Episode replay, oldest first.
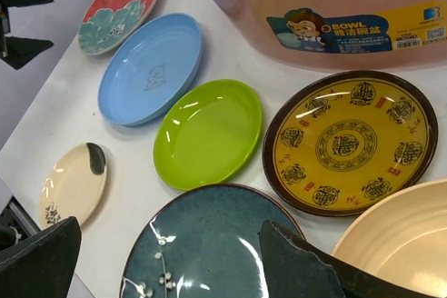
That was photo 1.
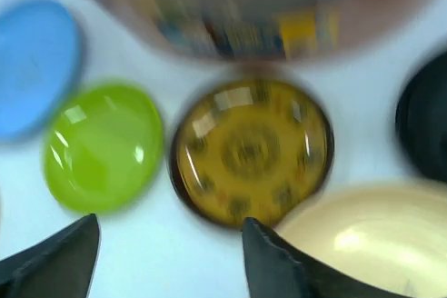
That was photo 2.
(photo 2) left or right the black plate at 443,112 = Right
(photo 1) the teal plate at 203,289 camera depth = 36.0 cm
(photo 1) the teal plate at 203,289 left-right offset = Right by 2.4 cm
